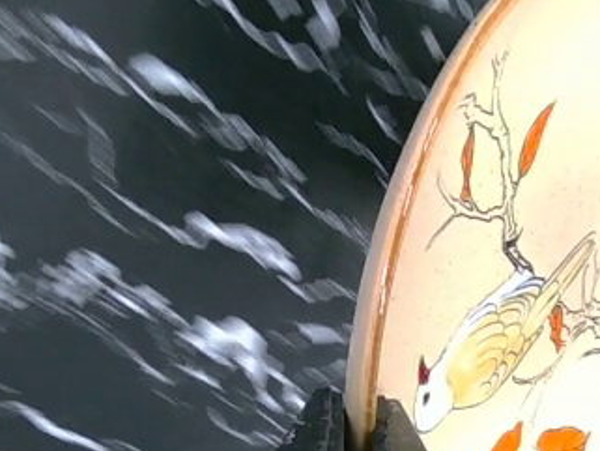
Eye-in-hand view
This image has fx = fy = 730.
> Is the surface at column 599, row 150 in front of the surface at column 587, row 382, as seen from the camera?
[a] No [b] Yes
b
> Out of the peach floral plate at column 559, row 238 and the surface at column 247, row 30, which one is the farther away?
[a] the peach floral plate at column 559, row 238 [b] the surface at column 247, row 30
b
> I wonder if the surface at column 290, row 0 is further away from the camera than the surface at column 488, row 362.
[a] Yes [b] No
a
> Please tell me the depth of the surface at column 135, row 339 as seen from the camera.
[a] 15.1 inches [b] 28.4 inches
a
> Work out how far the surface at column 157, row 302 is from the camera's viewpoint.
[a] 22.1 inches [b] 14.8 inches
b
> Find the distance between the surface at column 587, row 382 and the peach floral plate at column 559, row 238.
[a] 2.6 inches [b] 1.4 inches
a
